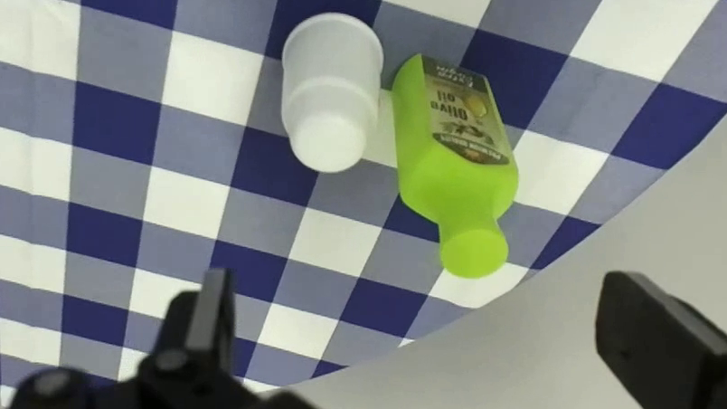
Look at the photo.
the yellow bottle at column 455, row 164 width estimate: 4.0 cm.
